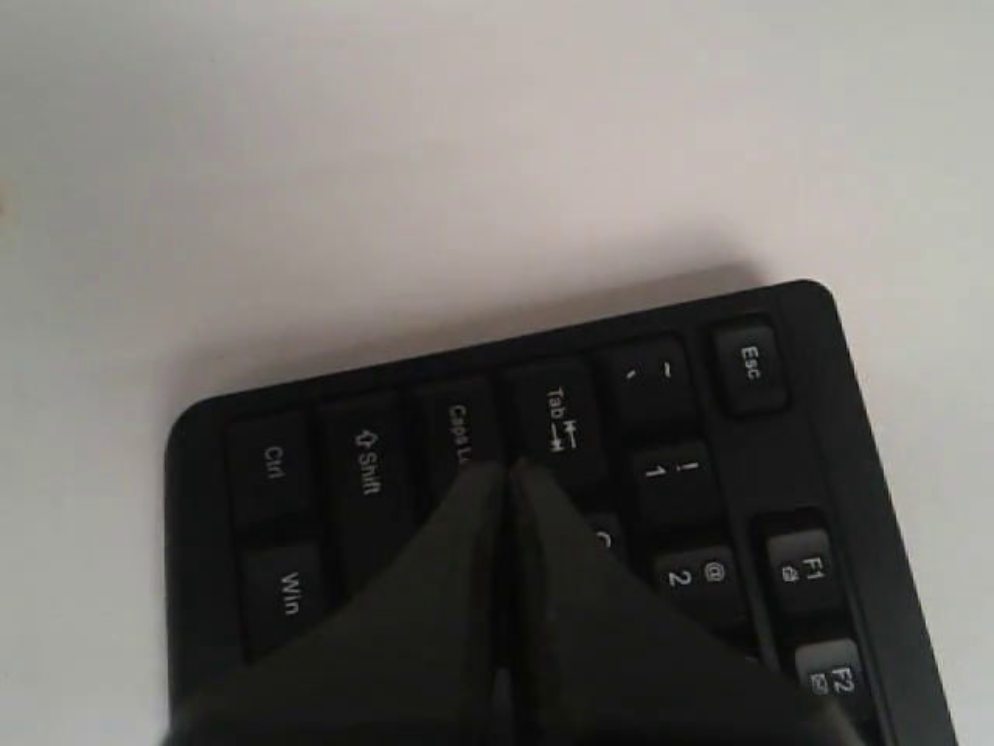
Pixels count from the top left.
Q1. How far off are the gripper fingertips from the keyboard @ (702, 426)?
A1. The separation between the fingertips and the keyboard measures 5.0 cm.

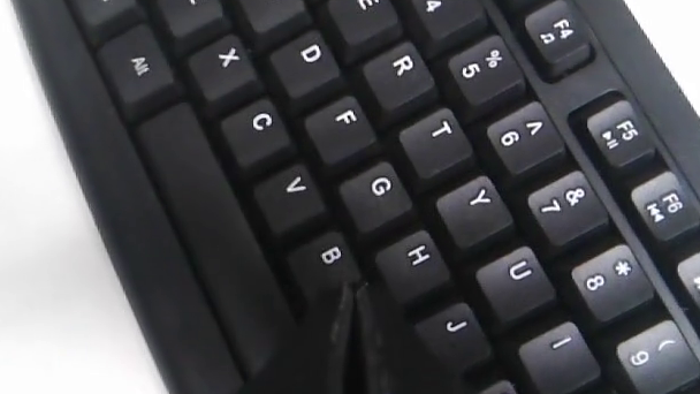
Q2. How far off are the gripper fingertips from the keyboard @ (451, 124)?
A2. The separation between the fingertips and the keyboard measures 5.9 cm.

